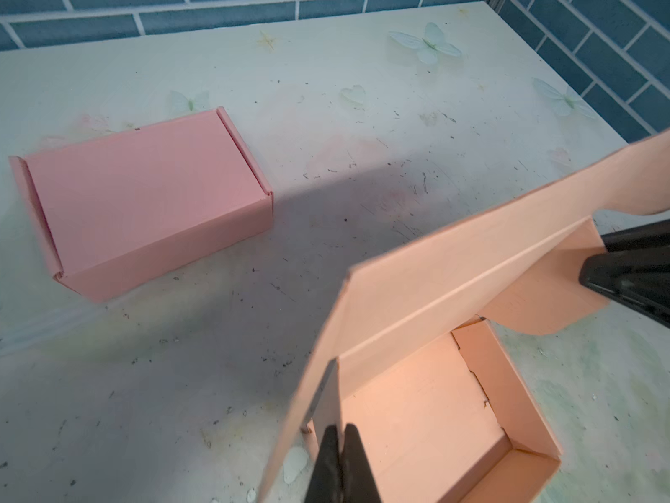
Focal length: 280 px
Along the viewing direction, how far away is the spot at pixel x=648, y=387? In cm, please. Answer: 26.7 cm.
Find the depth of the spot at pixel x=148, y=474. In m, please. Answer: 0.175 m.
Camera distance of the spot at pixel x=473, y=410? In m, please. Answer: 0.224 m.
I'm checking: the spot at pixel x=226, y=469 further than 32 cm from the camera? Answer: No.
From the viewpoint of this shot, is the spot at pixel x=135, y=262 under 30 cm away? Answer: Yes.
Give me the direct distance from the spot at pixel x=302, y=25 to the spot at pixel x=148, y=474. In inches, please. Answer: 20.2 in.
